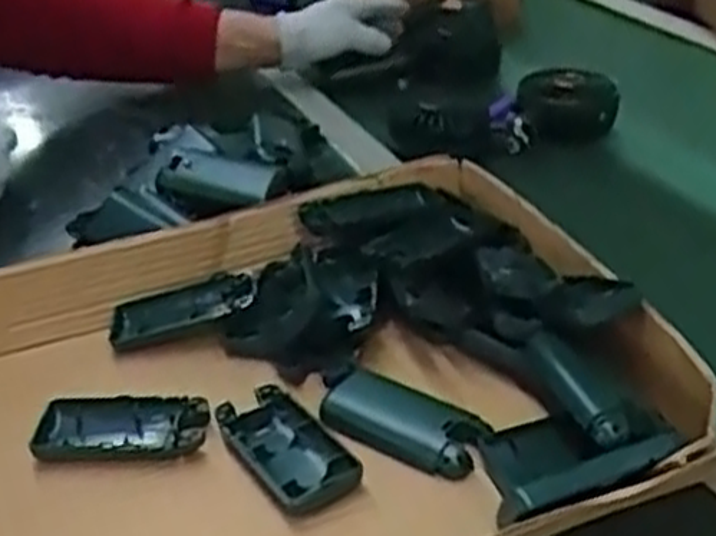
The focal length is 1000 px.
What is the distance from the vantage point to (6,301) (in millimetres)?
611

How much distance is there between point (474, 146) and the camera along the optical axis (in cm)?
87.8

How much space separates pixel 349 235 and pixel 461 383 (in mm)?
138

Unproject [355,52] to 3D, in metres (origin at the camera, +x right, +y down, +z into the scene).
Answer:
(-0.003, -0.227, 1.049)

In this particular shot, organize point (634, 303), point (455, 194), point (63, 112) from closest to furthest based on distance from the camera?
1. point (634, 303)
2. point (455, 194)
3. point (63, 112)

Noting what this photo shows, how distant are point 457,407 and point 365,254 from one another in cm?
12.6

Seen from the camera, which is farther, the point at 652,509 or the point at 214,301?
the point at 214,301

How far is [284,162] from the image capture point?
2.502 ft

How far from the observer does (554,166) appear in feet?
2.948

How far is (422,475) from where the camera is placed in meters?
0.514

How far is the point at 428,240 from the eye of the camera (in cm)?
62.1

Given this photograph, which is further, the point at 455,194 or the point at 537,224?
the point at 455,194

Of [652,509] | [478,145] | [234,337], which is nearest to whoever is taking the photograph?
[652,509]

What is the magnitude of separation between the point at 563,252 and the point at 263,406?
0.667 ft

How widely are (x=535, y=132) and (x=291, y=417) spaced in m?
0.420

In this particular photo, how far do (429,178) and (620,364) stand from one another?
0.717 ft

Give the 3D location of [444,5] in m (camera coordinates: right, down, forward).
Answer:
(0.096, -0.294, 1.118)

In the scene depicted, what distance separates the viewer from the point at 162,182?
740 millimetres

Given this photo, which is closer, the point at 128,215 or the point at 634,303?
the point at 634,303

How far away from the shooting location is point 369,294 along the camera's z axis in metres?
0.613

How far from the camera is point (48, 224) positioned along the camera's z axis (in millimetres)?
801

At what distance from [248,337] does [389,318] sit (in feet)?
0.282

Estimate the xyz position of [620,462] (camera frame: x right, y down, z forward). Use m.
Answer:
(0.118, 0.088, 0.455)
